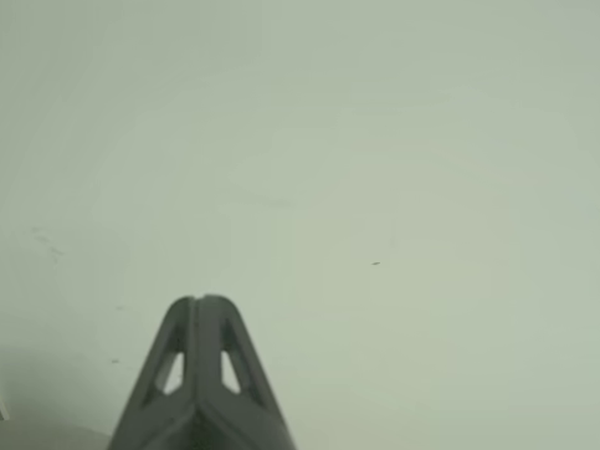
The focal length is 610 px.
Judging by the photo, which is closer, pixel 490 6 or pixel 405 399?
pixel 490 6

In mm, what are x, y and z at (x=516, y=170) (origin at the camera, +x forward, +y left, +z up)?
(633, -207, 51)

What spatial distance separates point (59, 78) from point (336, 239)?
1.112ft

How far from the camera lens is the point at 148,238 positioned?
26.56 inches

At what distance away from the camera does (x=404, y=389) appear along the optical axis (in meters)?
0.743

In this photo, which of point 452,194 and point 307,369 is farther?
point 307,369

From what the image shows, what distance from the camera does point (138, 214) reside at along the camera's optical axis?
2.166ft

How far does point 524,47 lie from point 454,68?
0.198 feet

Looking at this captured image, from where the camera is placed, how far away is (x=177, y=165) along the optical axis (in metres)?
0.641

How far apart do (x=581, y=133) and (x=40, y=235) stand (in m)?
0.564

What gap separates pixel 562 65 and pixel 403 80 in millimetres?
136

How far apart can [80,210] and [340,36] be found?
1.068 ft

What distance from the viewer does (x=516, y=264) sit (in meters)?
0.677

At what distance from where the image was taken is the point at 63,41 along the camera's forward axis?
56.8 centimetres

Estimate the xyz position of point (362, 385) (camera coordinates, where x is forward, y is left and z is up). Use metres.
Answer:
(0.743, -0.077, -0.197)

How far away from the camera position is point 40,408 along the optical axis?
0.773 m

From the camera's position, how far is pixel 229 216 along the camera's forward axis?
675 millimetres

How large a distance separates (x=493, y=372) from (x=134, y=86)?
0.523 m

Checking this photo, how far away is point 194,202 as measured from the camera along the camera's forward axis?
0.662 metres

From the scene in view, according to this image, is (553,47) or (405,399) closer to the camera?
(553,47)

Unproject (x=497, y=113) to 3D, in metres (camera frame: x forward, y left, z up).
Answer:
(0.614, -0.182, 0.103)
